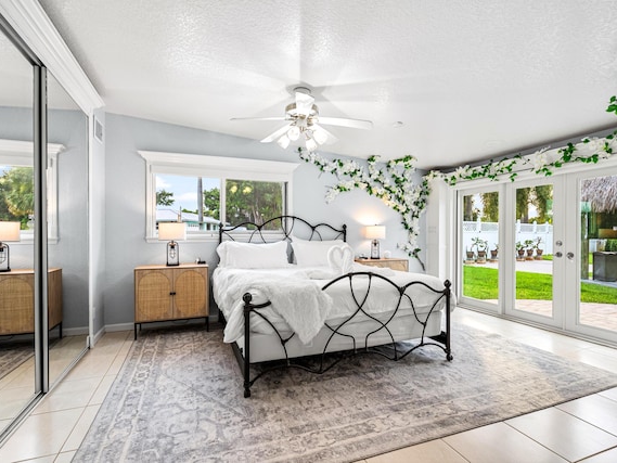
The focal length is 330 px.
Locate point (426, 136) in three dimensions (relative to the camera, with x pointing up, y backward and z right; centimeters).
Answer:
(121, -422, 150)

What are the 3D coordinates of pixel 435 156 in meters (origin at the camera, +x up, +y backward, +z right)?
(1.15, -5.11, 1.95)

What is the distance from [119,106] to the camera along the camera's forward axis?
3.77m

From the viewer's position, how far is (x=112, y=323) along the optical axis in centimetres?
397

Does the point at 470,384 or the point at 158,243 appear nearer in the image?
the point at 470,384

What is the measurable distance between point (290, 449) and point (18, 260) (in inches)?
78.4

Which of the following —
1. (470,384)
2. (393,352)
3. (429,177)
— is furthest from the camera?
(429,177)

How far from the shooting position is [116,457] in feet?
5.65

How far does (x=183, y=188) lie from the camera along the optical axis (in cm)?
444

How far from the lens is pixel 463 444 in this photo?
73.4 inches

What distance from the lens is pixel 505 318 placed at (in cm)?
470

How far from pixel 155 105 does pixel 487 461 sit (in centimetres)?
419

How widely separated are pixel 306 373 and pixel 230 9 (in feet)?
8.78

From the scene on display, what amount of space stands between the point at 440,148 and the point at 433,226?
1545 millimetres

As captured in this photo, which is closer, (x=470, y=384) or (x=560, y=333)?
(x=470, y=384)

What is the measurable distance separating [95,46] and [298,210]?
307 cm

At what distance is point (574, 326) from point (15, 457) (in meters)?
5.16

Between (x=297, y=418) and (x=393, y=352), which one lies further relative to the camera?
(x=393, y=352)

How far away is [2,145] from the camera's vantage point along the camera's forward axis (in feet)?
6.09

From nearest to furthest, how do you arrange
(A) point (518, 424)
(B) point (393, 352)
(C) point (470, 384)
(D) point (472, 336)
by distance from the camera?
(A) point (518, 424) < (C) point (470, 384) < (B) point (393, 352) < (D) point (472, 336)

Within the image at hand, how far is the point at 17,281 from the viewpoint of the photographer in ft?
6.71

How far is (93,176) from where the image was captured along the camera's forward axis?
3.44 meters

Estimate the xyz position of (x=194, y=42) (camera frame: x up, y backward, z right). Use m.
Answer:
(1.36, -2.37, -0.82)
